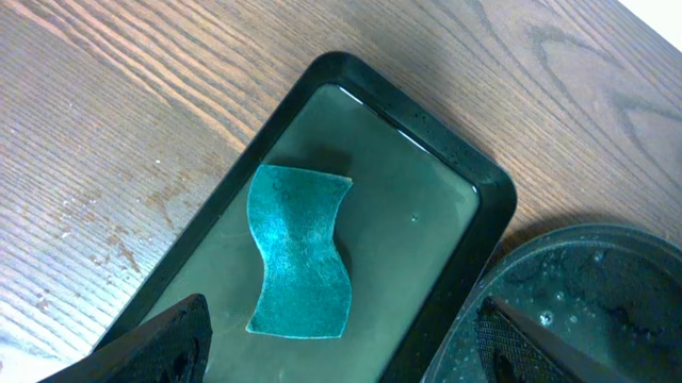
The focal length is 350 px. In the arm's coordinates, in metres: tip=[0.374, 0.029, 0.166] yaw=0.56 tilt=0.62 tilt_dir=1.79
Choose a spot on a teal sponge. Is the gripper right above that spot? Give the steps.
Teal sponge: pixel (301, 253)
Spot straight below the gripper: (293, 266)
Error right in the picture ≈ 0.004 m
Error up in the picture ≈ 0.009 m
Picture right, in the arm's axes = (cos(yaw), sin(yaw)) = (cos(0.56), sin(0.56)) = (0.847, 0.531)
Picture up, in the arm's axes = (-sin(yaw), cos(yaw)) = (-0.531, 0.847)
Move = error right × picture right + error up × picture up = 0.004 × (0.847, 0.531) + 0.009 × (-0.531, 0.847) = (-0.001, 0.010) m
New position = tip + move = (0.374, 0.029) + (-0.001, 0.010) = (0.373, 0.039) m
Length of the move = √((-0.001)² + 0.010²) = 0.010 m
Lined up (within 0.02 m)? 0.010 < 0.02, so yes
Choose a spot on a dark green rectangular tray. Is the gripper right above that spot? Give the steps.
Dark green rectangular tray: pixel (427, 202)
Spot straight below the gripper: (293, 266)
Error right in the picture ≈ 0.112 m
Error up in the picture ≈ 0.049 m
Picture right, in the arm's axes = (cos(yaw), sin(yaw)) = (cos(0.56), sin(0.56)) = (0.847, 0.531)
Picture up, in the arm's axes = (-sin(yaw), cos(yaw)) = (-0.531, 0.847)
Move = error right × picture right + error up × picture up = 0.112 × (0.847, 0.531) + 0.049 × (-0.531, 0.847) = (0.069, 0.101) m
New position = tip + move = (0.374, 0.029) + (0.069, 0.101) = (0.443, 0.130) m
Length of the move = √(0.069² + 0.101²) = 0.122 m
Lined up (within 0.02 m)? 0.122 ≥ 0.02, so no
